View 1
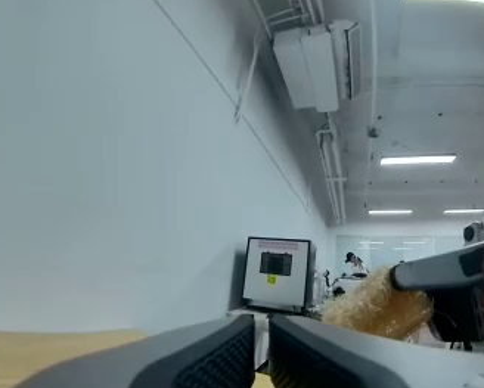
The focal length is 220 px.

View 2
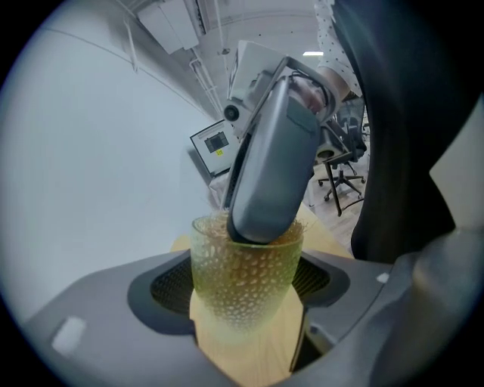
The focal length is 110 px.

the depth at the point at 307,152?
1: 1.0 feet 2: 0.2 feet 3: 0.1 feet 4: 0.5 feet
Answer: 2
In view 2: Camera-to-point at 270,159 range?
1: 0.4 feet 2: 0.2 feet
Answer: 2
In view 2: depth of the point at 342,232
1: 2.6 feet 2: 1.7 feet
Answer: 1
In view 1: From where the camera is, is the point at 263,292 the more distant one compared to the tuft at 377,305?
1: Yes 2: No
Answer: 1
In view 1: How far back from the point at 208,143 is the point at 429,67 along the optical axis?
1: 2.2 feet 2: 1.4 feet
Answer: 1
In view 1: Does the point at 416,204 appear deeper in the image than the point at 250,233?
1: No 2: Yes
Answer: 2
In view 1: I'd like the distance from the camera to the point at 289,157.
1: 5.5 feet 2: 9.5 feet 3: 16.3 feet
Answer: 2
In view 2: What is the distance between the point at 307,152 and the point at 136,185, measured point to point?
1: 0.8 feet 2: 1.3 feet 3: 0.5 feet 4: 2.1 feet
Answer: 4
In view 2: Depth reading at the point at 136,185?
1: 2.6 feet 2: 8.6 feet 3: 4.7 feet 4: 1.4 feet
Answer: 4
